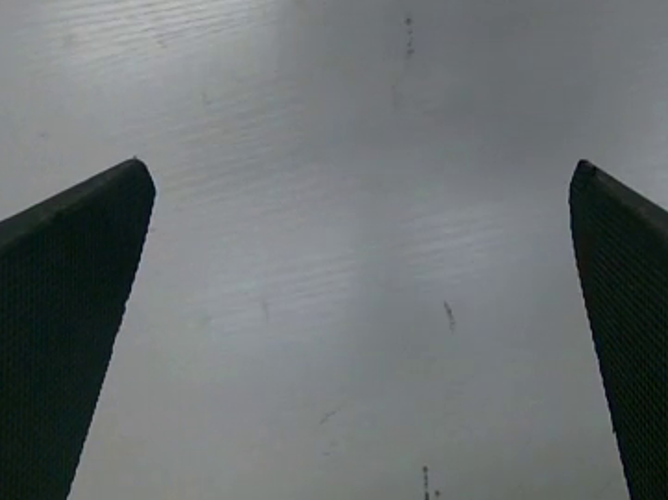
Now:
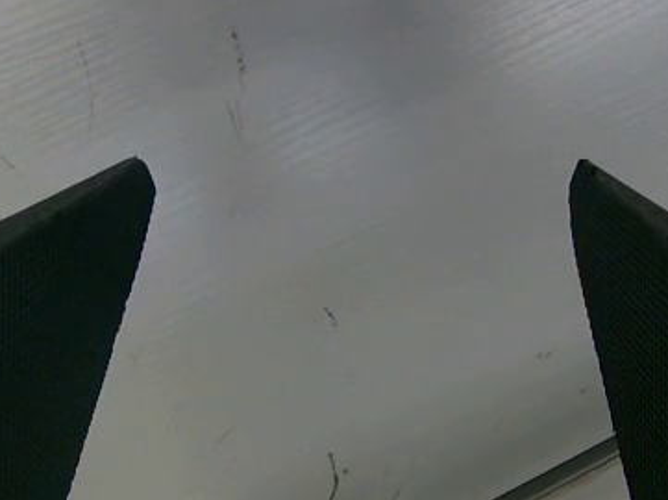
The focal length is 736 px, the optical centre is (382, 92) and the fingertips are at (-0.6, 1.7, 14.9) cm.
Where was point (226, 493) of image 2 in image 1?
[321, 481]
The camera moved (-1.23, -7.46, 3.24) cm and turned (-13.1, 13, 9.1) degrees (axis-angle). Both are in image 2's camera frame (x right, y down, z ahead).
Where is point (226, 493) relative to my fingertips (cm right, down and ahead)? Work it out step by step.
Same point in image 1: (321, 481)
Lens distortion: small
With the camera's turn undone = (321, 481) rotated by (13.1, -13, -9.1) degrees = (208, 312)
Shift in y = 312 − 493 = -181 px
Pixels from centre = 312 − 92 = 220 px
Depth = (focal length × move down − pixels from centre × move ahead) / shift = (736 × (-7.46) − 220 × 3.24) / (-181) = (-5490.56 − 712.8) / (-181) = -6203.36 / (-181) = 34.3 cm
Right of the camera ≈ -7.3 cm
Down from the camera ≈ 18.9 cm
From the fingertips = (right, down, depth) − fingertips = (-7.3, 18.9, 34.3) − (-0.6, 1.7, 14.9) = (-6.7, 17.2, 19.4) cm
Is that point where the fingertips would close? no
